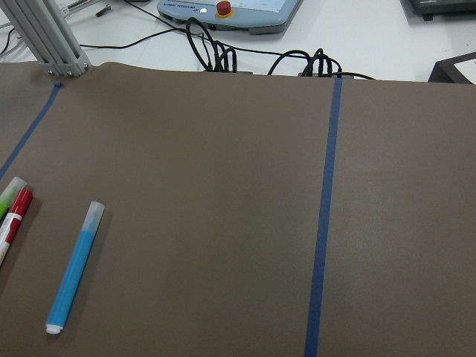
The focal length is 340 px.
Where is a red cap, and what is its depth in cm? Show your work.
Location: (24, 198)
Edges: (16, 213), (28, 189)
Span in pixels = sqrt((28 - 16)^2 + (213 - 189)^2) = 27 px
Actual span ≈ 3.0 cm
Distance from the camera = focal length * actual span / span in pixels = 340 * 3.0 / 27 = 37.8 cm
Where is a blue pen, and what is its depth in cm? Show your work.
Location: (65, 297)
Edges: (52, 333), (97, 201)
Span in pixels = sqrt((97 - 52)^2 + (333 - 201)^2) = 139 px
Actual span ≈ 13.5 cm
Distance from the camera = focal length * actual span / span in pixels = 340 * 13.5 / 139 = 33.0 cm
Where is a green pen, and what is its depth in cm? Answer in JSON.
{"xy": [17, 184], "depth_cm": 41.2}
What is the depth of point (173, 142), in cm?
42.9
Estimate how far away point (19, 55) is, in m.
0.765
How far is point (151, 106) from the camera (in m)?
0.470
